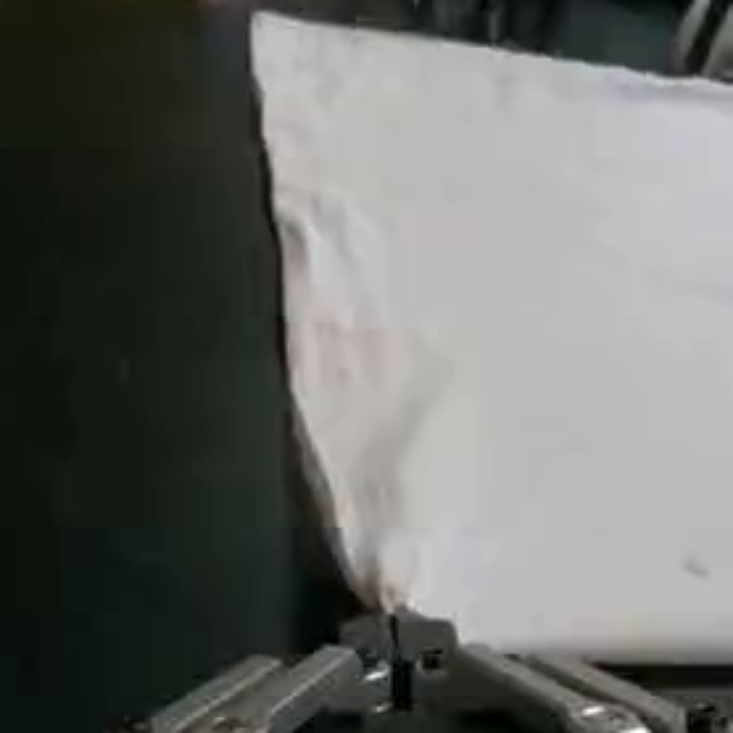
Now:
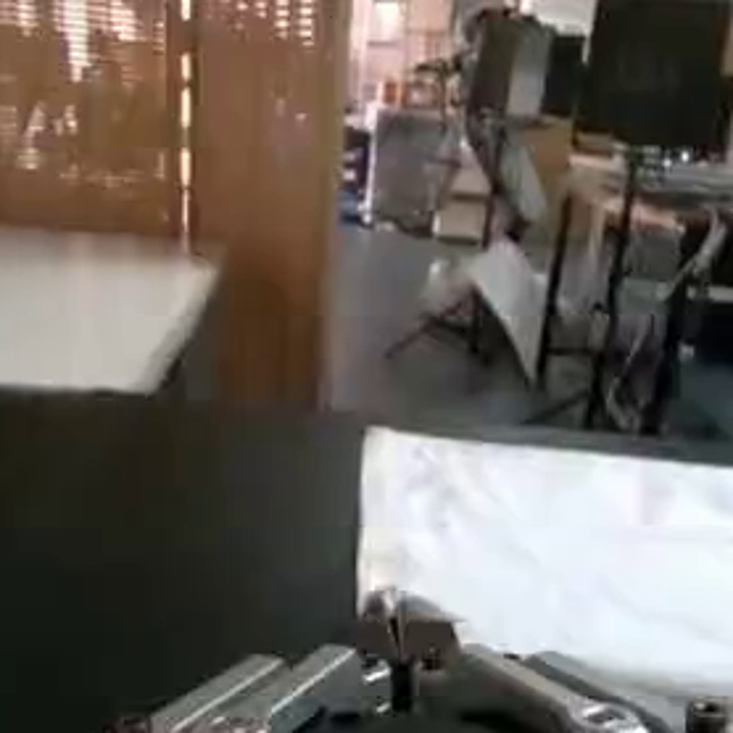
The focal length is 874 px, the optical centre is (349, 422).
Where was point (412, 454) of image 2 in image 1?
[296, 38]
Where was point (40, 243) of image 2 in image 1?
out of view
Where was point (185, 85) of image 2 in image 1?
out of view
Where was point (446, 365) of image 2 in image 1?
out of view
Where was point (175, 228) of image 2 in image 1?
out of view
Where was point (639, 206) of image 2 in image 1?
out of view
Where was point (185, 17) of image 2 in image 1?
out of view
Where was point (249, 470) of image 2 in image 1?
[141, 56]
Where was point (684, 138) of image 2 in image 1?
out of view
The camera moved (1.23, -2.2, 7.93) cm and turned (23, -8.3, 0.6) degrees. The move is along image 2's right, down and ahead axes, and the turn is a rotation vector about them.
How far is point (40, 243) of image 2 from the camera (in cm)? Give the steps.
Same point in image 1: out of view, so can't triangulate
Depth ≈ 107.3 cm
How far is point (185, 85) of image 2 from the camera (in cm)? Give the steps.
Same point in image 1: out of view, so can't triangulate
Depth ≈ 114.1 cm
